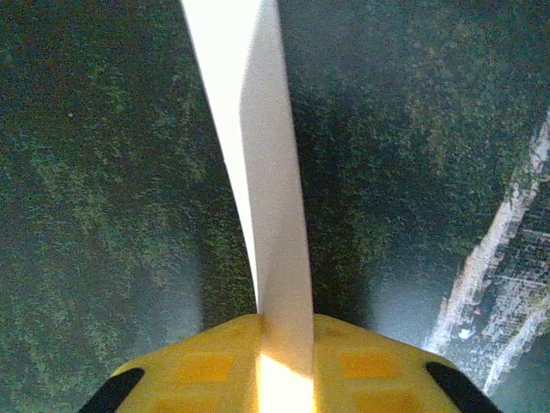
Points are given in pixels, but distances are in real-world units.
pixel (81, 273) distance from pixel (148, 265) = 20 mm
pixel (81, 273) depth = 96 mm
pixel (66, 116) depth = 85 mm
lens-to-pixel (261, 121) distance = 79 mm
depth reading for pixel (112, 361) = 103 mm
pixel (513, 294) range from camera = 92 mm
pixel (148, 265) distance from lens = 95 mm
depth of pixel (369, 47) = 78 mm
